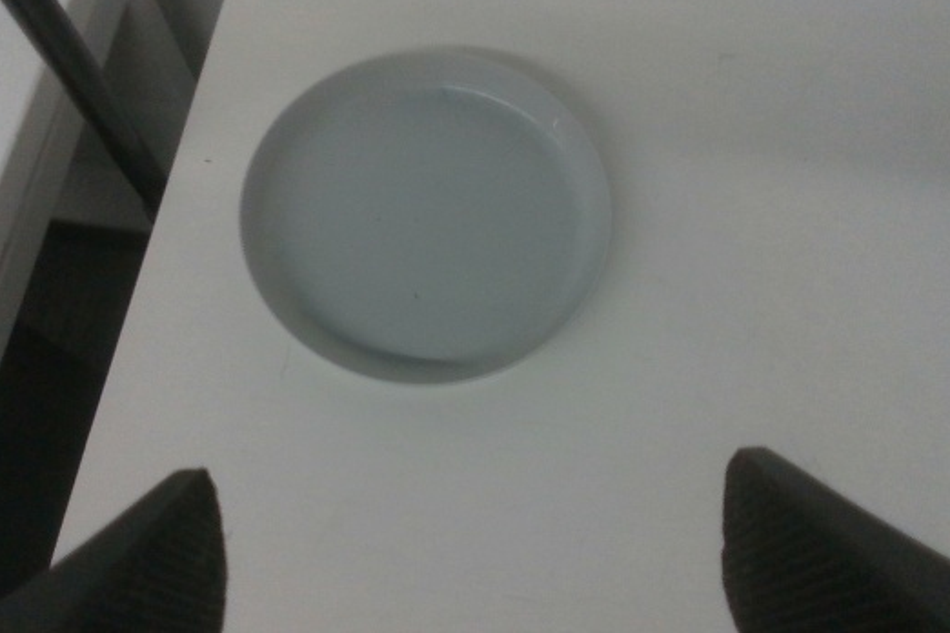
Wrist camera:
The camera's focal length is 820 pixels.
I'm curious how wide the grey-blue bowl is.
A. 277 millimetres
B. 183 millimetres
B.
